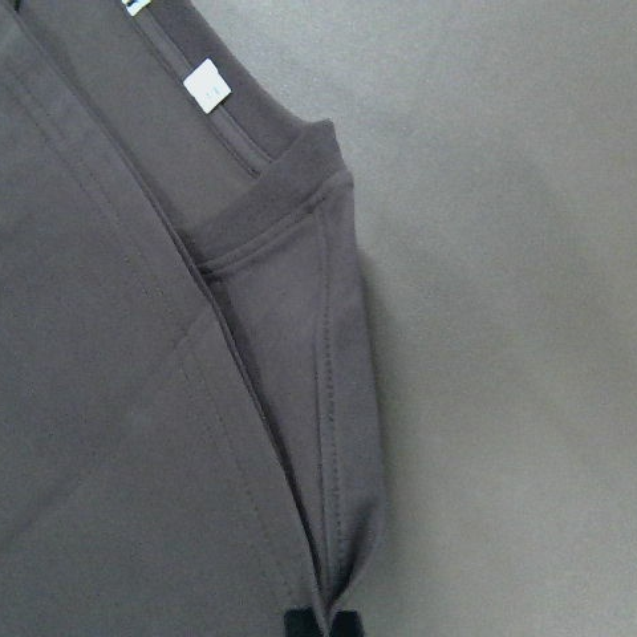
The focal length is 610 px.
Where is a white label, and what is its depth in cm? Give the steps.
Position in the image: (206, 85)
Endpoints: (194, 96), (220, 76)
Size in pixels = √((220 - 194)² + (96 - 76)²) = 33 px
True size ≈ 1.3 cm
Depth = focal length × true size / size in pixels = 610 × 1.3 / 33 = 24.0 cm
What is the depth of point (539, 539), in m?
0.21
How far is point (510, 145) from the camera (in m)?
0.22
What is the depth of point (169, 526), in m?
0.22
